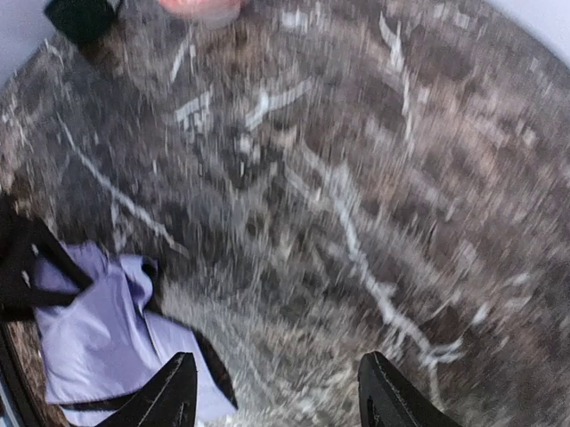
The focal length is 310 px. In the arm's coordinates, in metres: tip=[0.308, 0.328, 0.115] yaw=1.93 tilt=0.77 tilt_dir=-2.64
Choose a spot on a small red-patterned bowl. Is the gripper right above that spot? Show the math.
Small red-patterned bowl: at (216, 13)
Going straight down, the gripper lands at: (301, 339)
Offset right in the image ≈ -0.074 m
Offset up in the image ≈ 0.303 m
Image right, in the arm's axes = (cos(yaw), sin(yaw)) = (cos(1.93), sin(1.93)) = (-0.352, 0.936)
Image up, in the arm's axes = (-sin(yaw), cos(yaw)) = (-0.936, -0.352)
Move = offset right · image right + offset up · image up = -0.074 · (-0.352, 0.936) + 0.303 · (-0.936, -0.352) = (-0.258, -0.176) m
Goal = tip + move = (0.308, 0.328) + (-0.258, -0.176) = (0.050, 0.152) m
Distance to move = √((-0.258)² + (-0.176)²) = 0.312 m
Lined up (within 0.02 m)? 0.312 ≥ 0.02, so no
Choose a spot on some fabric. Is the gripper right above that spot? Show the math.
Fabric: at (105, 346)
Going straight down, the gripper lands at: (301, 339)
Offset right in the image ≈ -0.126 m
Offset up in the image ≈ -0.011 m
Image right, in the arm's axes = (cos(yaw), sin(yaw)) = (cos(1.93), sin(1.93)) = (-0.352, 0.936)
Image up, in the arm's axes = (-sin(yaw), cos(yaw)) = (-0.936, -0.352)
Move = offset right · image right + offset up · image up = -0.126 · (-0.352, 0.936) + (-0.011) · (-0.936, -0.352) = (0.055, -0.114) m
Goal = tip + move = (0.308, 0.328) + (0.055, -0.114) = (0.363, 0.214) m
Distance to move = √(0.055² + (-0.114)²) = 0.127 m
Lined up (within 0.02 m)? 0.127 ≥ 0.02, so no
